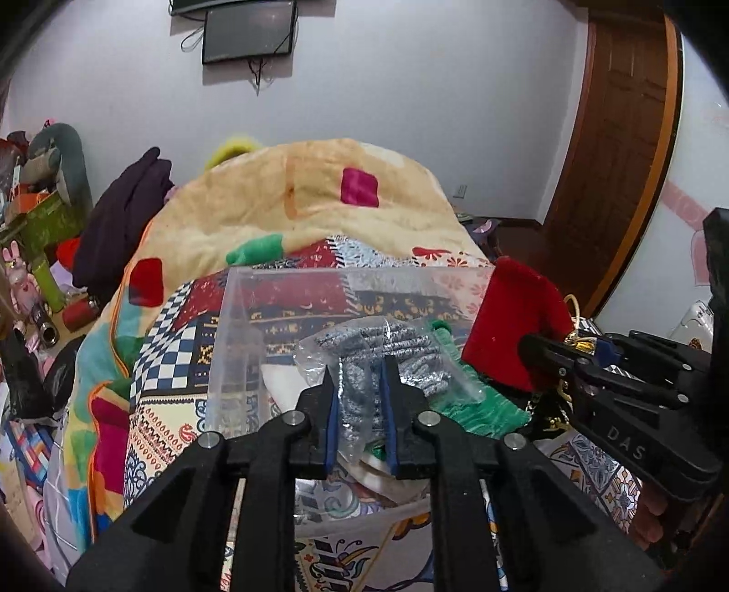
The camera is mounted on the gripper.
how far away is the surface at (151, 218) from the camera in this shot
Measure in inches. 19.0 in
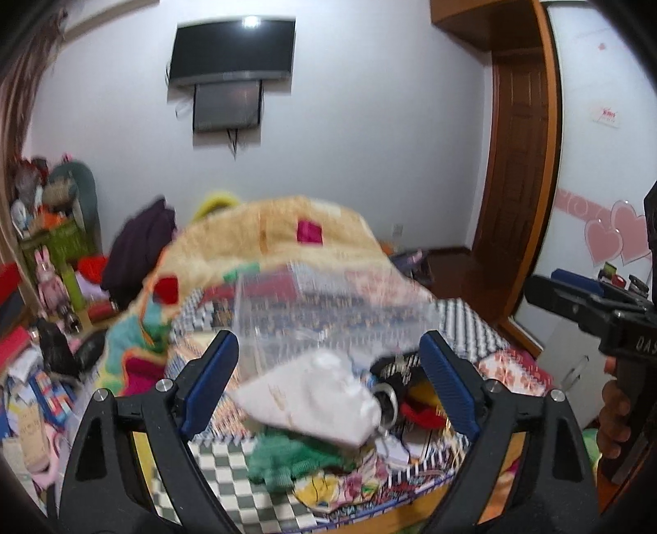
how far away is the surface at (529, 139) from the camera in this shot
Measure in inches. 51.7 in
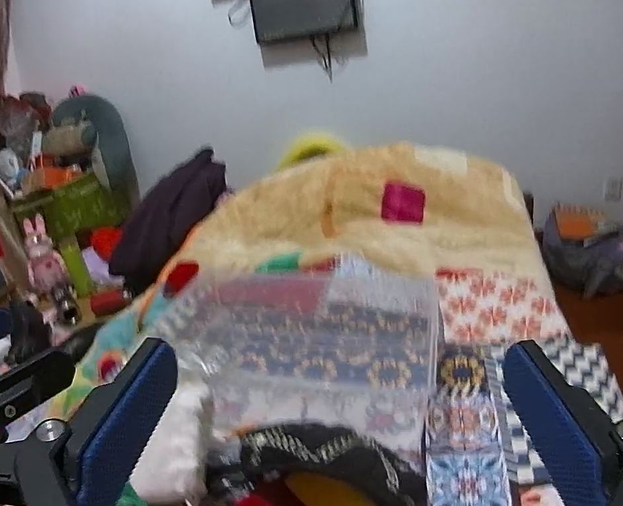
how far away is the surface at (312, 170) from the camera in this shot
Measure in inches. 34.4 in
